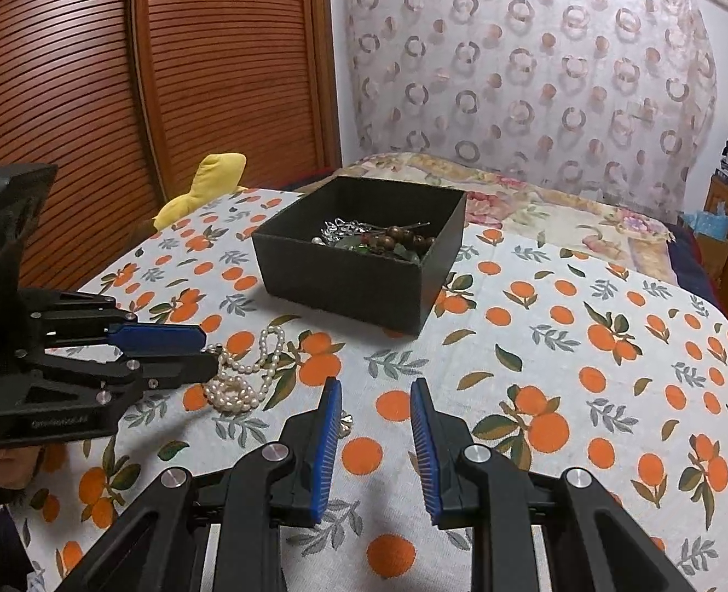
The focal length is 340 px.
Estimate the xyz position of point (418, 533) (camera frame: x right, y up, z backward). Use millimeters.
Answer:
(24, -106, -123)

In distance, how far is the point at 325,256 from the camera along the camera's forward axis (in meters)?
0.212

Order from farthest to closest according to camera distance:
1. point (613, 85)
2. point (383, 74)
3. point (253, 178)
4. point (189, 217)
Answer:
1. point (383, 74)
2. point (613, 85)
3. point (253, 178)
4. point (189, 217)

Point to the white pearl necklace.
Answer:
(243, 374)

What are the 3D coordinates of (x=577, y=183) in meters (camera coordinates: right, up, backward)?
(1.273, 0.692, -1.654)

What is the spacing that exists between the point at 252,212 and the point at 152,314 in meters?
0.201

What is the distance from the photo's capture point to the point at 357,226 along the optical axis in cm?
32.4

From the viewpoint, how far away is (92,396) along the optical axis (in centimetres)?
9.8

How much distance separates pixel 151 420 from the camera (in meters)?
0.175

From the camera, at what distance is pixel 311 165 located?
1308 mm

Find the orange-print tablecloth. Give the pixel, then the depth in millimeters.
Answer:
(570, 374), 182 millimeters

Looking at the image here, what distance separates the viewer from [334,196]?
12.54 inches

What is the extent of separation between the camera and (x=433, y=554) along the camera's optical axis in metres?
0.114

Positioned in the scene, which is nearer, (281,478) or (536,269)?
(281,478)

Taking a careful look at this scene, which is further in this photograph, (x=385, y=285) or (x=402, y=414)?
(x=385, y=285)

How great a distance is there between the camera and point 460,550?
0.113 m

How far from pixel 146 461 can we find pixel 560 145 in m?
2.157

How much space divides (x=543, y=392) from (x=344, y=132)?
7.674ft

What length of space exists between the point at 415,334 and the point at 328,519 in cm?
12.8
